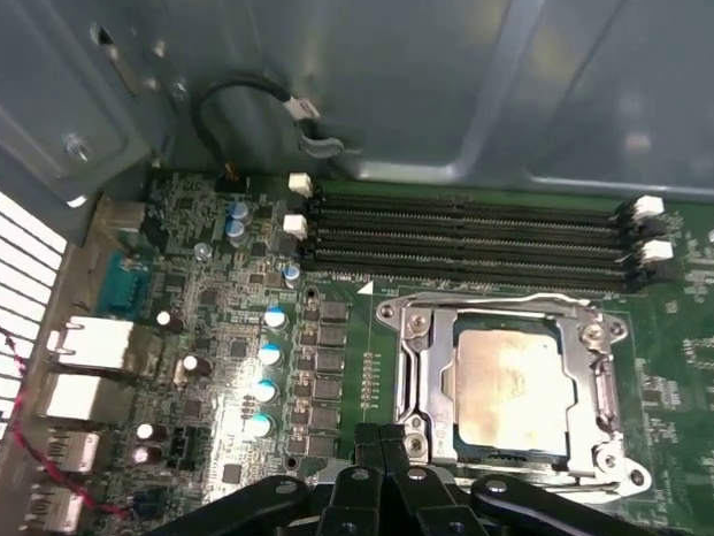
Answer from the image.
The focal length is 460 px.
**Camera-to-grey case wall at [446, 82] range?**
160 mm

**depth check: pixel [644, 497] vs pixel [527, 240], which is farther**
Pixel [527, 240]

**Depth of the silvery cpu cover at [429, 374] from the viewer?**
174 mm

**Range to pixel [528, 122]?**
173 mm

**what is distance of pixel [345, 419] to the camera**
173 mm

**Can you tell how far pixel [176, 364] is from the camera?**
180 mm

